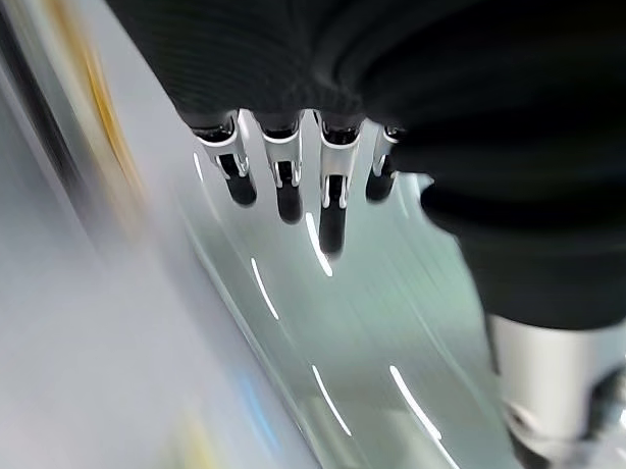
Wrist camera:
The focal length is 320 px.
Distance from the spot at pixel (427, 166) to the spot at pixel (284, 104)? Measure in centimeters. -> 4.1 cm
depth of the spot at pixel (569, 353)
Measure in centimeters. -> 7.6 cm
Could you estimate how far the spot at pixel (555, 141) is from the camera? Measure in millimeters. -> 50 mm
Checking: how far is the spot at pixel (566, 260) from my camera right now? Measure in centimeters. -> 6.4 cm
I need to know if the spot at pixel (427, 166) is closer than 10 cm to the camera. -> yep
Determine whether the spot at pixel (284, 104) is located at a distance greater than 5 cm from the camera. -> yep
